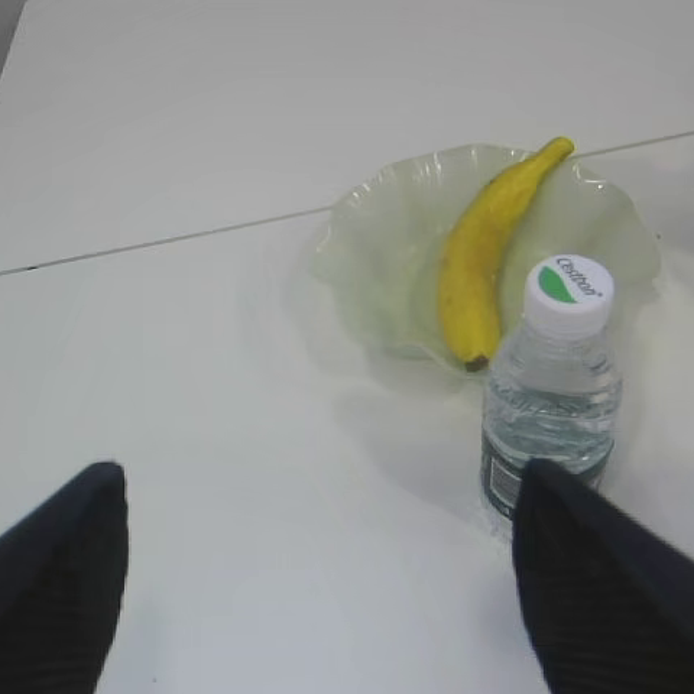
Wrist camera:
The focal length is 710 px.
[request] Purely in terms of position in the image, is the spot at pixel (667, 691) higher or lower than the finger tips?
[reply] lower
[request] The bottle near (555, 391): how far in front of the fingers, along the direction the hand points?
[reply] 171 millimetres
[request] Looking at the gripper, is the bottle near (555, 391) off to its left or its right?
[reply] right
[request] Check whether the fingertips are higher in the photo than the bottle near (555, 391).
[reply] no
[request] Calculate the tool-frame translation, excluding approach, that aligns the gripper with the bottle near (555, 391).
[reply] right: 102 millimetres, down: 62 millimetres
